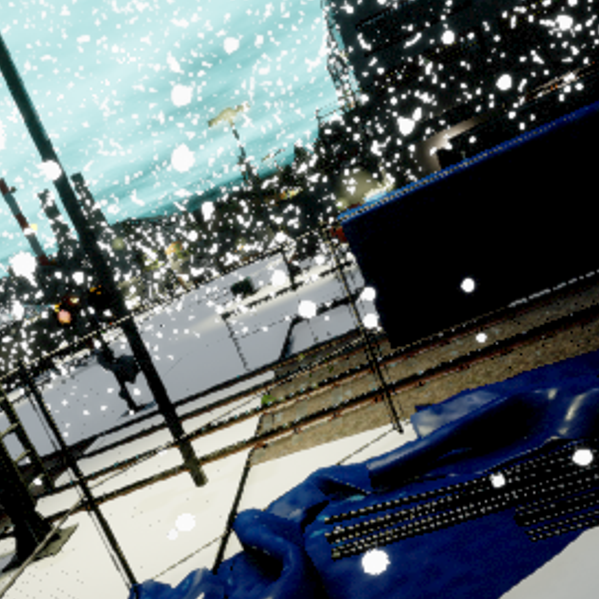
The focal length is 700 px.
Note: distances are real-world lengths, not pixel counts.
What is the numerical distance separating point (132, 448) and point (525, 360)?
29.6 feet

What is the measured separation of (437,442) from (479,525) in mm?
1434

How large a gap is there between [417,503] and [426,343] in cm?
666

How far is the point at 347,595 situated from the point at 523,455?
2.57 m

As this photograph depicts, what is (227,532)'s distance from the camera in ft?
28.1

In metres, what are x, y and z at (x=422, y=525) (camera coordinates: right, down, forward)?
(1.25, 2.33, 6.97)

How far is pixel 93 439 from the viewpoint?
61.6ft

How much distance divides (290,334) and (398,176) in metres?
28.7

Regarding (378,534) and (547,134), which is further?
(547,134)

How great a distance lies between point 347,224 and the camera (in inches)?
385

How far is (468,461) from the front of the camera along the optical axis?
26.1ft

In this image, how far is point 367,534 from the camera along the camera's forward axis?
719 centimetres

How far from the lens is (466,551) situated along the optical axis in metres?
6.32

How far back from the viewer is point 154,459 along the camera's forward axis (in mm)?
13907

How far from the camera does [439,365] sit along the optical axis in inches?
464

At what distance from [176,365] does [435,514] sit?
2123 centimetres

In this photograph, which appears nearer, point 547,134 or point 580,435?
point 580,435

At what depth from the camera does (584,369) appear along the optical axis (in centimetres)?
935

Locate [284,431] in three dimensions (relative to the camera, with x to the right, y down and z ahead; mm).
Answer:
(-280, 2348, 12024)

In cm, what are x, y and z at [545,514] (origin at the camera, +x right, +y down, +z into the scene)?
(222, 199, 635)
